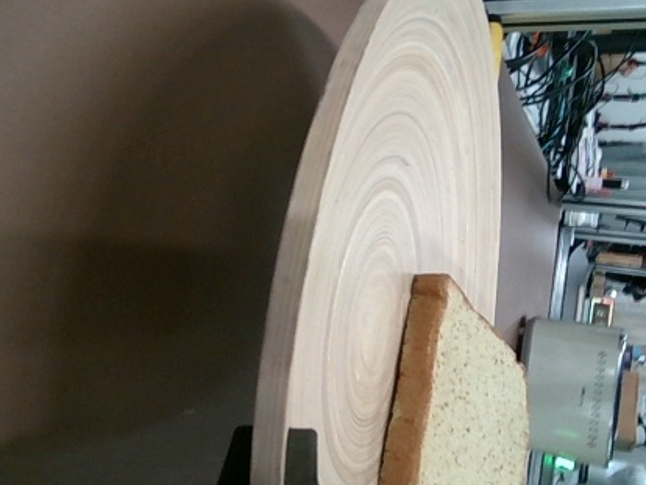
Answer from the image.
[request] Depth estimate for the plate located at [386, 259], please.
[reply] 24.3 centimetres.
[request] Depth estimate for point [383, 454], please.
[reply] 25.8 centimetres.
[request] Depth estimate for point [223, 482], please.
[reply] 13.2 centimetres.
[request] Depth estimate for the bread located at [457, 423], please.
[reply] 28.4 centimetres.
[request] Depth estimate for point [347, 420], please.
[reply] 22.2 centimetres.
[request] Depth estimate for point [379, 473], please.
[reply] 25.5 centimetres.
[request] how far away is point [309, 39] from the camera in this shot
[reply] 29.6 centimetres.
[request] Let me know the depth of point [19, 97].
[reply] 15.7 centimetres.
